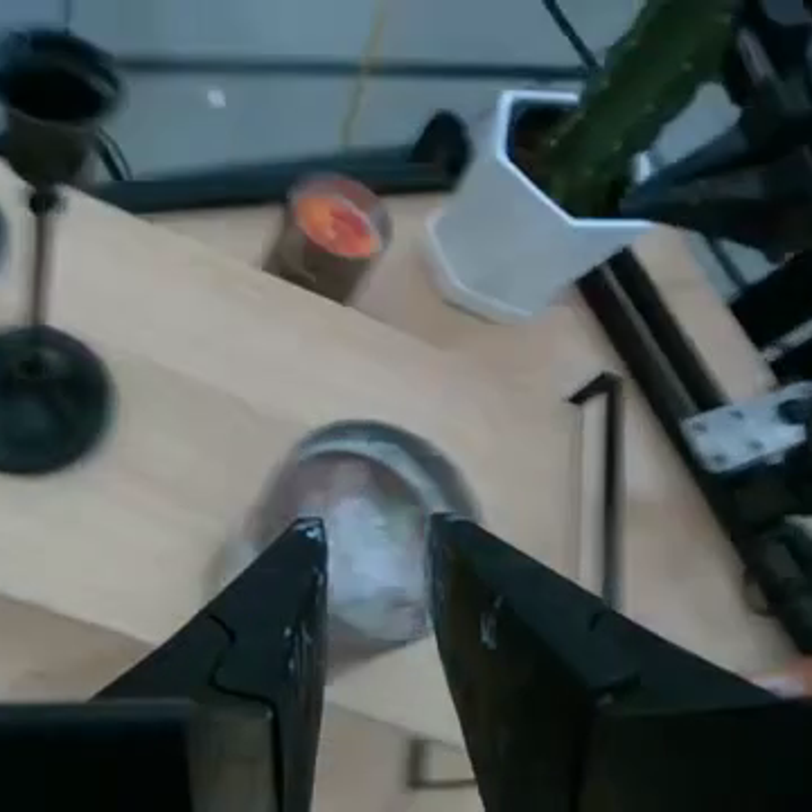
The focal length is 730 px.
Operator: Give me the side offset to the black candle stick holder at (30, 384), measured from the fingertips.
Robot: Left by 121 mm
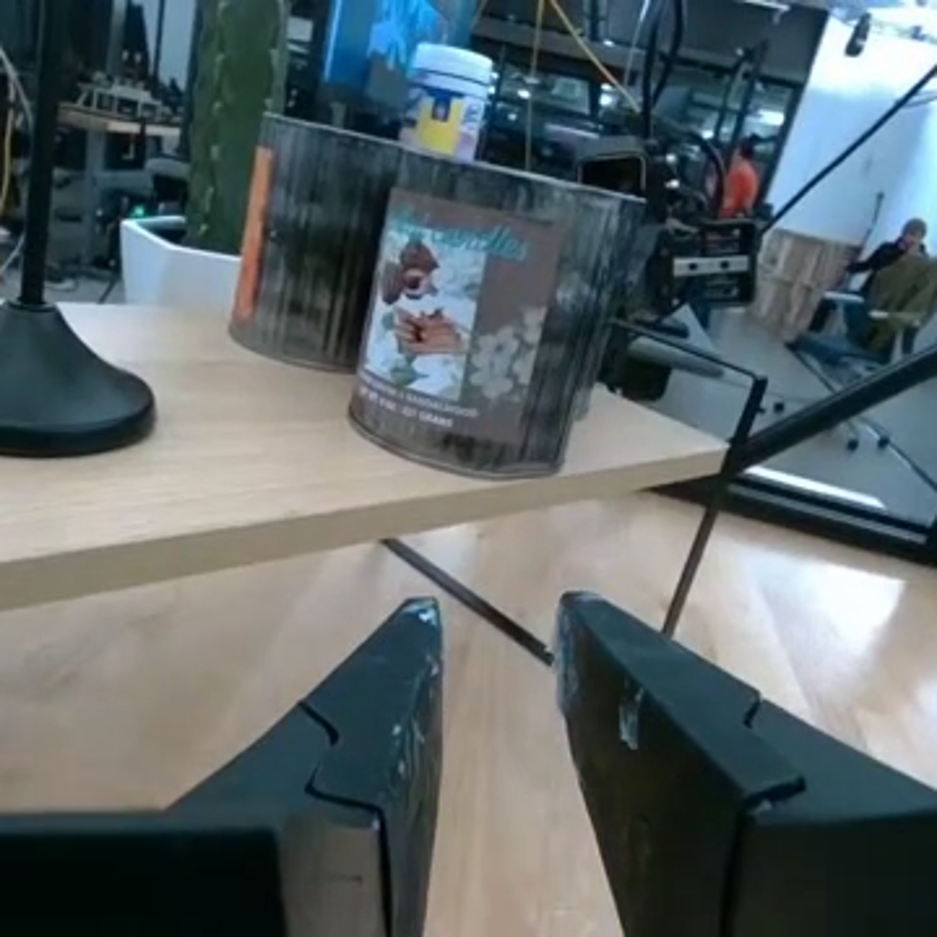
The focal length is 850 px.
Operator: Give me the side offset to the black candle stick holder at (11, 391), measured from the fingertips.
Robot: Left by 113 mm
